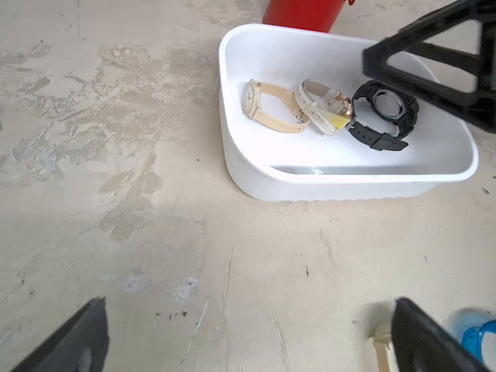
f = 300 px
Horizontally speaking, is the black watch at (394, 104) between the beige watch at (255, 88) and the right edge of the image?

Yes.

After rotating the frame by 180°, which direction from the beige watch at (255, 88), left or right, would you look to find the black watch at (394, 104)?

Left.

